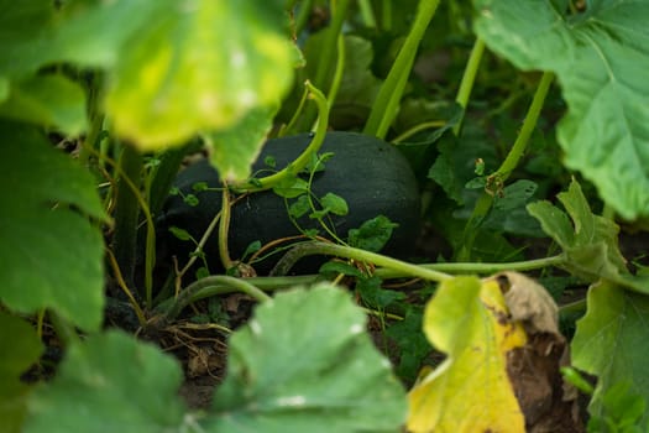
[INFO] camera range to the dark green pumpkin: 6 feet
[INFO] the dark green pumpkin len: 1 foot
[INFO] depth to the green vine stem at [479, 266]: 5 feet
